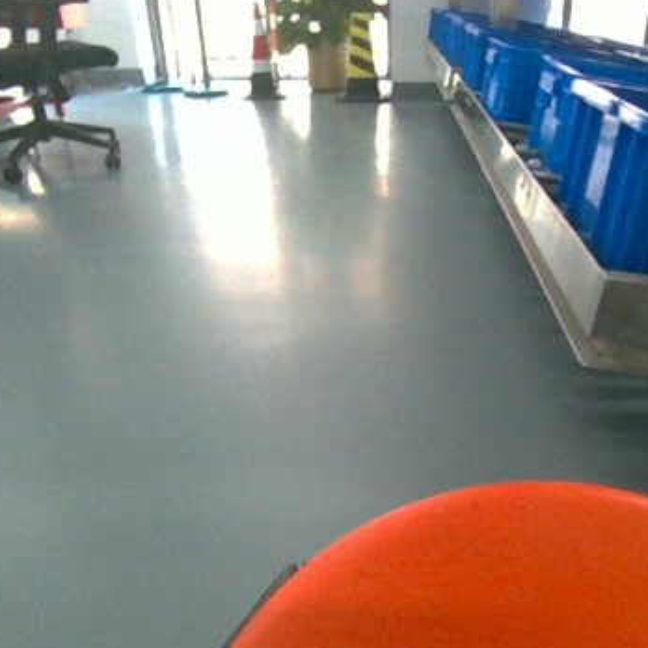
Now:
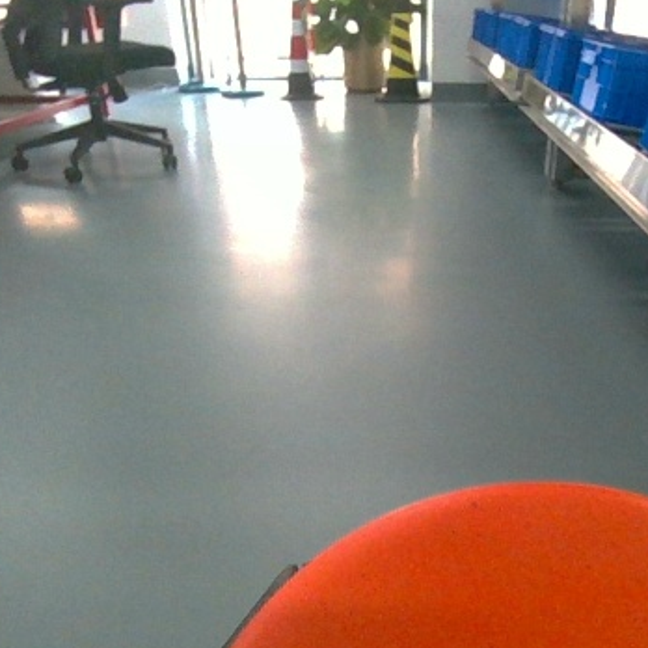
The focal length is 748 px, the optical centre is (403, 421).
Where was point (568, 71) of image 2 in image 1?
[480, 70]
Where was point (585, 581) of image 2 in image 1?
on the gripper
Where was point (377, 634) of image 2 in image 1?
on the gripper
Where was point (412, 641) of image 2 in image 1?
on the gripper
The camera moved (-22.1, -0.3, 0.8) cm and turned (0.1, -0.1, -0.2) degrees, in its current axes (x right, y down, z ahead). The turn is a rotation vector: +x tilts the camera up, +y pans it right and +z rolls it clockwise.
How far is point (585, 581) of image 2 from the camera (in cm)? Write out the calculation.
In image 1: it moves with the camera, so can't triangulate
Estimated depth ≈ 8.5 cm
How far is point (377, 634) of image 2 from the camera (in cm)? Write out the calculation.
In image 1: it moves with the camera, so can't triangulate
Estimated depth ≈ 8.2 cm
